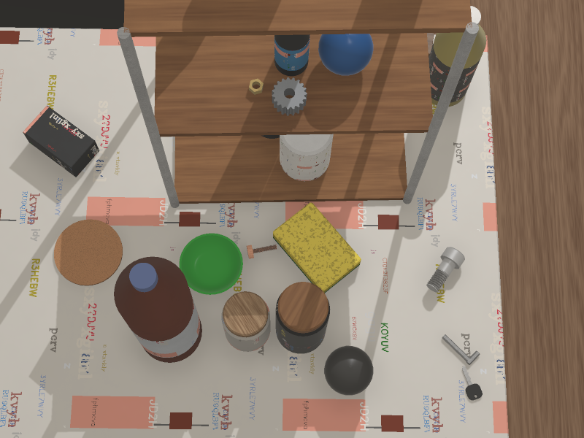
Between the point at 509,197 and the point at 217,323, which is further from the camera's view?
the point at 509,197

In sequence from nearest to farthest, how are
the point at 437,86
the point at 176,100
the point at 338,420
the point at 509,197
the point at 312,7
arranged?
the point at 312,7 → the point at 176,100 → the point at 338,420 → the point at 437,86 → the point at 509,197

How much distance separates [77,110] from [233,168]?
25.5 cm

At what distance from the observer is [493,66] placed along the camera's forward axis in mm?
2419

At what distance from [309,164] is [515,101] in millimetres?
1119

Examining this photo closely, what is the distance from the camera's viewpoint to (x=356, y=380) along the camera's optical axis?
1.342 metres

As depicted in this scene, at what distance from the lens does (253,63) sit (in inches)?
49.46

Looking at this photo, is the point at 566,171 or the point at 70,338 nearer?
the point at 70,338

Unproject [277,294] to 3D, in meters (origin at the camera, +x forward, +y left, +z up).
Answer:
(1.438, 0.020, -0.107)

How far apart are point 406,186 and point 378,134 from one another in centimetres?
9.0

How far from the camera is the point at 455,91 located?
1480 mm

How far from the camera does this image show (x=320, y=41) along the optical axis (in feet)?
3.990

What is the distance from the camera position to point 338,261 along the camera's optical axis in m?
1.428

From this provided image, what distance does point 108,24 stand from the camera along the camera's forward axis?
227.3cm

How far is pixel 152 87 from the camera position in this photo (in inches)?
60.38

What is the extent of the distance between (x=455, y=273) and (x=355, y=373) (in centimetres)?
22.6

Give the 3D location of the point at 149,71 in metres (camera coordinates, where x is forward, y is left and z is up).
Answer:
(1.541, 0.217, 0.224)
